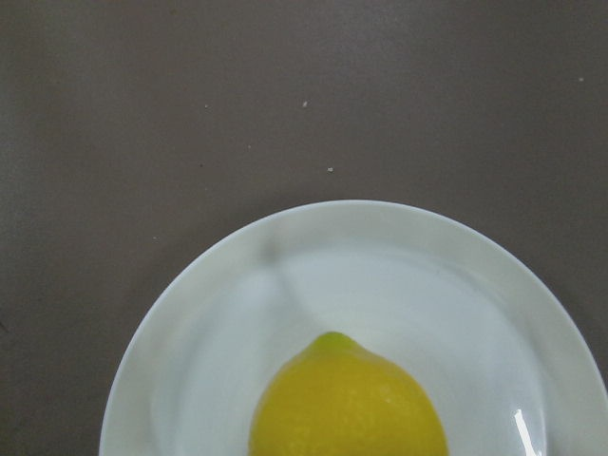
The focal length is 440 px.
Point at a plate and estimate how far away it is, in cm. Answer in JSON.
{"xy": [190, 313], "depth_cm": 17.5}
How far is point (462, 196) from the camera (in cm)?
19.8
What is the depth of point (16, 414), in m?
0.181
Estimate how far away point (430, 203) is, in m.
0.197
